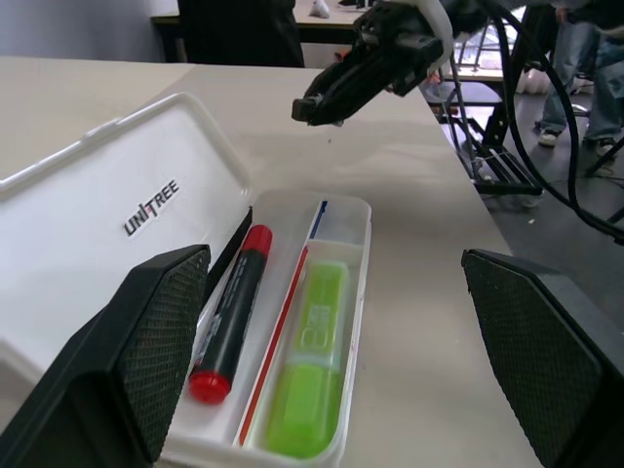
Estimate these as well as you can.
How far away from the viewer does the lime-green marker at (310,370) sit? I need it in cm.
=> I'd estimate 18.7 cm.
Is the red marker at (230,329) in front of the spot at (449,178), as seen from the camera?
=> Yes.
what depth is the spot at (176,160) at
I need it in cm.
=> Roughly 24.5 cm from the viewpoint.
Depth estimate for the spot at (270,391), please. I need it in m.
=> 0.189 m from the camera.
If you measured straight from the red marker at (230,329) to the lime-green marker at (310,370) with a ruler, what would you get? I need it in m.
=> Close to 0.047 m.
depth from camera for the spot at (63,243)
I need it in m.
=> Somewhere near 0.164 m.
